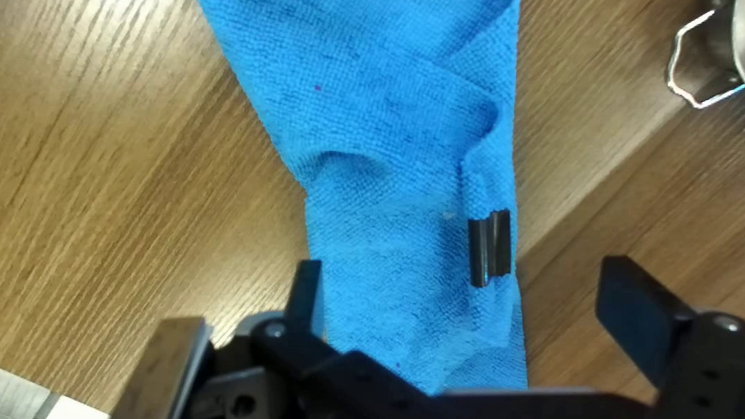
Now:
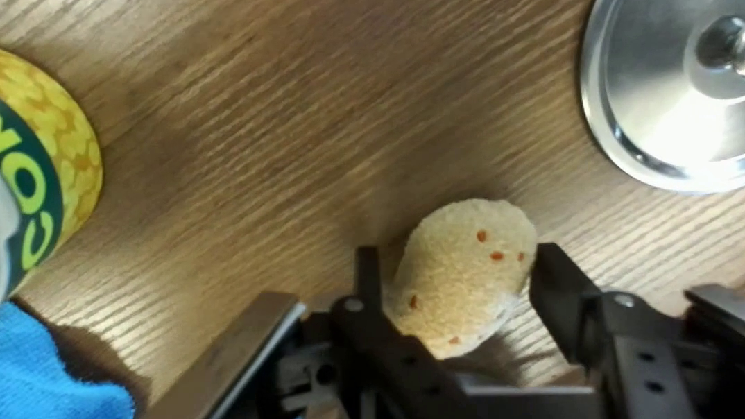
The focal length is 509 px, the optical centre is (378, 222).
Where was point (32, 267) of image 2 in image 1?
out of view
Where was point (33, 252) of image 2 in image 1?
out of view
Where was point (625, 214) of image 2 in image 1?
out of view
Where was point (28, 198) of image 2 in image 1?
out of view
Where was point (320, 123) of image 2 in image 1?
out of view
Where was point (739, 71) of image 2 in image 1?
out of view
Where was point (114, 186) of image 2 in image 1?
out of view
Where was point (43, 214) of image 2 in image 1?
out of view
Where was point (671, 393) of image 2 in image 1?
on the gripper
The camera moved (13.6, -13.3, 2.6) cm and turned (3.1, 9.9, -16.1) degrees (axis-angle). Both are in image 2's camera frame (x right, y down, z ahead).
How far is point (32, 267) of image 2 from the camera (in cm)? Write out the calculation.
Match in image 1: out of view, so can't triangulate
Estimated depth ≈ 12.6 cm
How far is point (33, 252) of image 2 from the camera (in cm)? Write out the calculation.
Match in image 1: out of view, so can't triangulate
Estimated depth ≈ 12.3 cm
